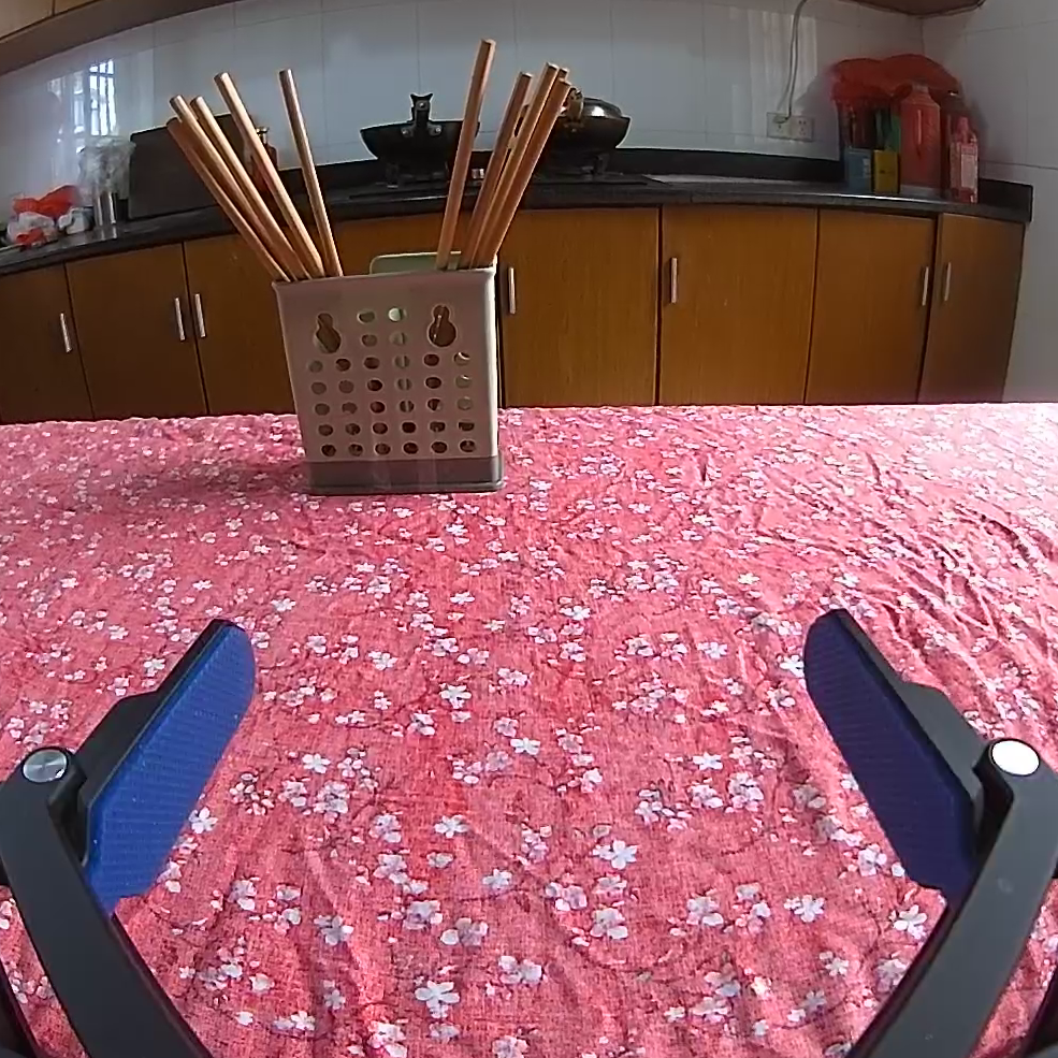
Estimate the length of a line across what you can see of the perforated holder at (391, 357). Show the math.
True span ≈ 13.1 cm
Edges: (290, 379), (498, 370)
Apparent span = √((498 - 290)² + (379 - 370)²) = 208 px
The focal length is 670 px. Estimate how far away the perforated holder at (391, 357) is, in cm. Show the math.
Distance from the camera = focal length · true span / apparent span = 670 · 13.1 / 208 = 42.2 cm
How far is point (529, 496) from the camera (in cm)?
42.1
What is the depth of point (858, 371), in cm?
166.2
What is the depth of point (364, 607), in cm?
31.4
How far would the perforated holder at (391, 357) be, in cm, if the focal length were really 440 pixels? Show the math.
Distance from the camera = focal length · true span / apparent span = 440 · 13.1 / 208 = 27.7 cm
